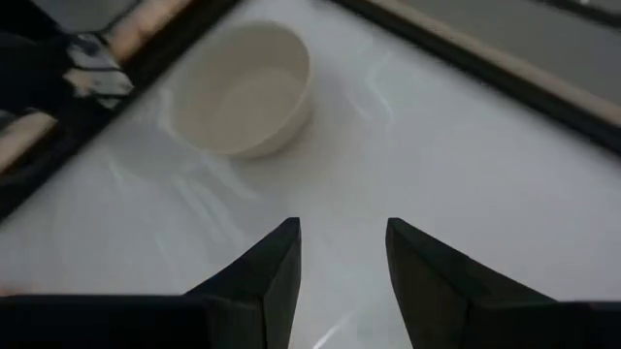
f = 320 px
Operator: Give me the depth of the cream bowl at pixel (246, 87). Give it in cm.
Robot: It's roughly 43.0 cm from the lens.
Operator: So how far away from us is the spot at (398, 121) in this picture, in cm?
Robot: Around 34.4 cm.
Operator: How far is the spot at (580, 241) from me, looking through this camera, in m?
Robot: I'd say 0.253 m.
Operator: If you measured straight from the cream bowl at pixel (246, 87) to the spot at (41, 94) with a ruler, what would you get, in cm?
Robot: Just about 26.3 cm.
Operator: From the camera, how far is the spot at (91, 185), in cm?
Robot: That's 45.2 cm.
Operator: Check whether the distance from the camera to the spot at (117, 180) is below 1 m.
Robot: Yes.
